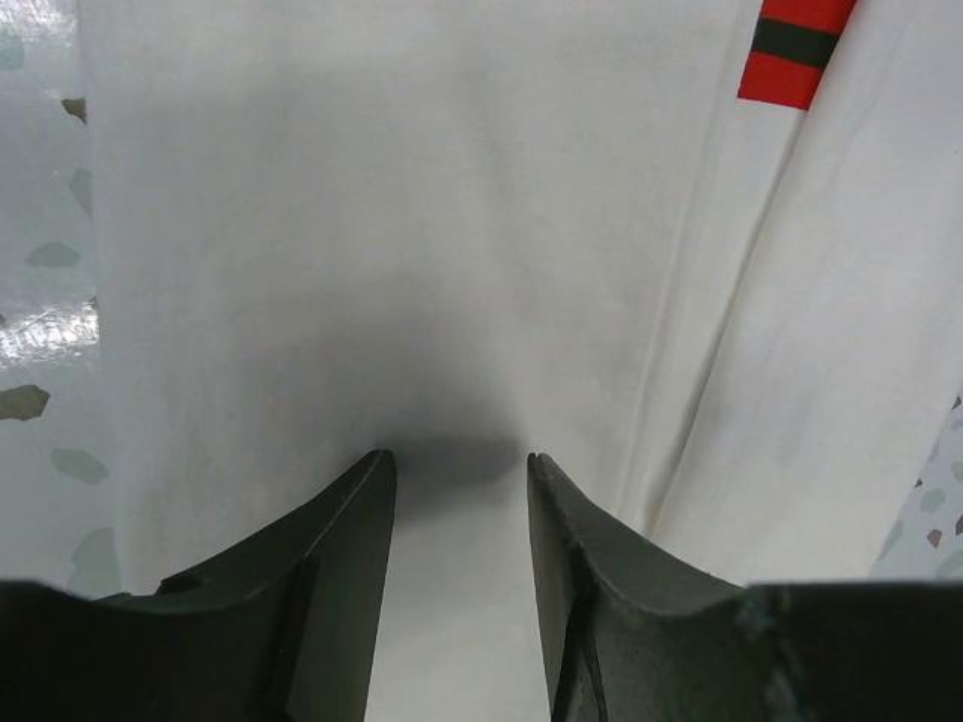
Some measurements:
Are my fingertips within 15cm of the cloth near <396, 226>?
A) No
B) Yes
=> B
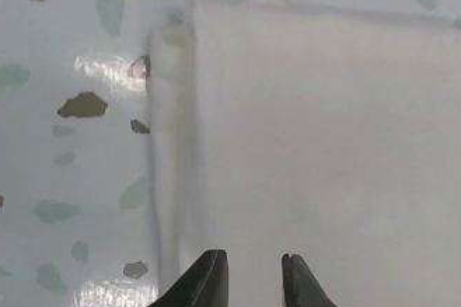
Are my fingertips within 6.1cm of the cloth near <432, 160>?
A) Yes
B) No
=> B
